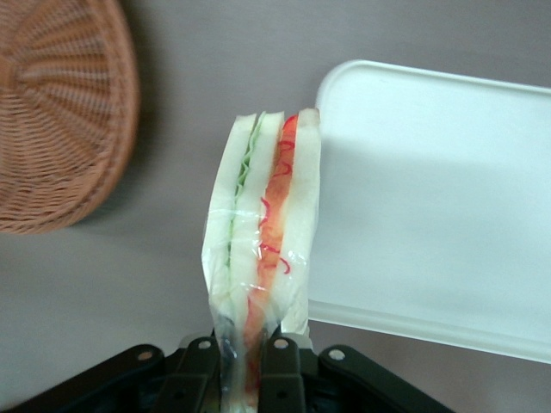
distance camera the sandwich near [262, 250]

14.6 cm

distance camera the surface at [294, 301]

13.9 cm

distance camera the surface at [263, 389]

8.7 cm

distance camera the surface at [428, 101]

28.6 cm

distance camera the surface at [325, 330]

38.6 cm

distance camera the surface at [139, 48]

29.6 cm

